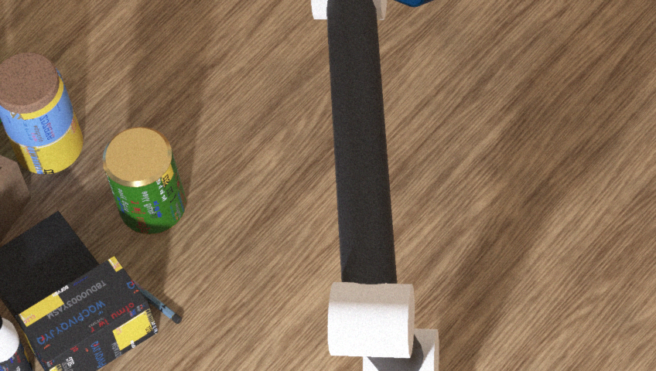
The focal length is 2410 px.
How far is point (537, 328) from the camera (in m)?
2.51
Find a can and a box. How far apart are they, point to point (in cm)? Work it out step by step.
Can: at (145, 180), depth: about 252.0 cm
Box: at (88, 321), depth: about 248.4 cm
Offset in the image plane: about 15.5 cm
Depth offset = 252.0 - 248.4 = 3.6 cm
Straight-line distance = sqrt(offset in the image plane^2 + depth offset^2) = sqrt(15.5^2 + 3.6^2) = 15.9 cm
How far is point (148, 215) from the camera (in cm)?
257.3
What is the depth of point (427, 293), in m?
2.54
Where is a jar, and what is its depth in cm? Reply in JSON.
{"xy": [38, 114], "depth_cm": 256.1}
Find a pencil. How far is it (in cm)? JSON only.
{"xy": [159, 304], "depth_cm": 255.8}
